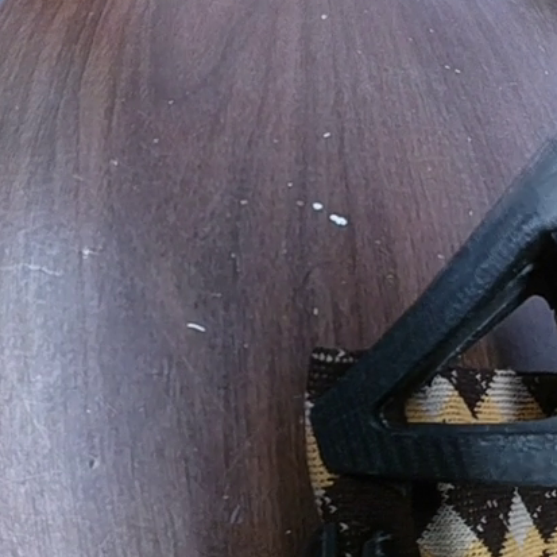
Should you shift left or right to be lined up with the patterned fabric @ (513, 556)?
Right
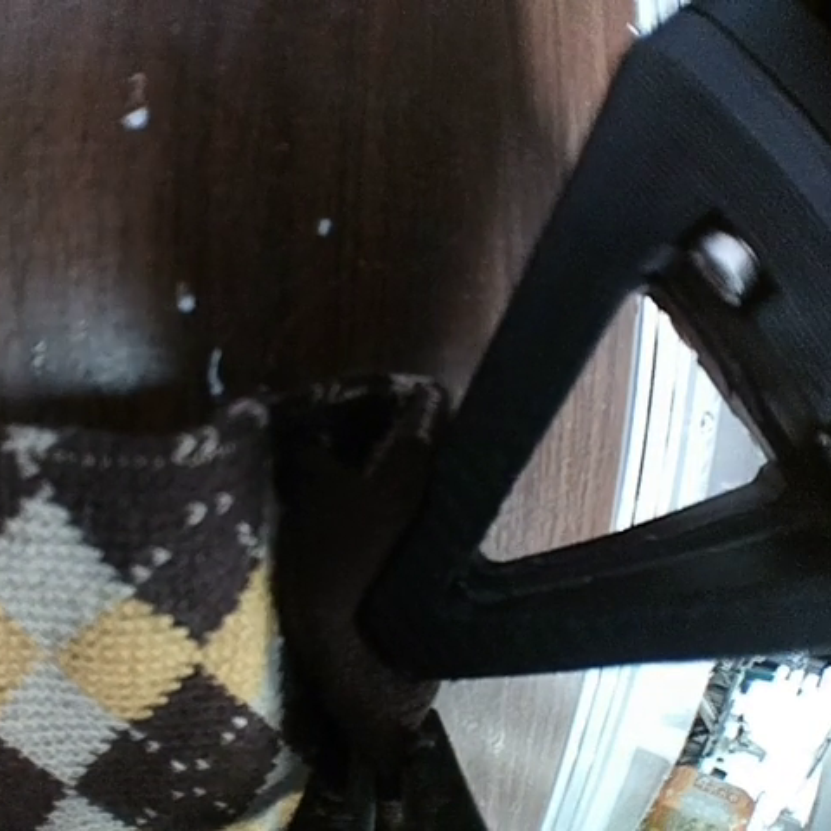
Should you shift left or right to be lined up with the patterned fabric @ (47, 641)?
Left
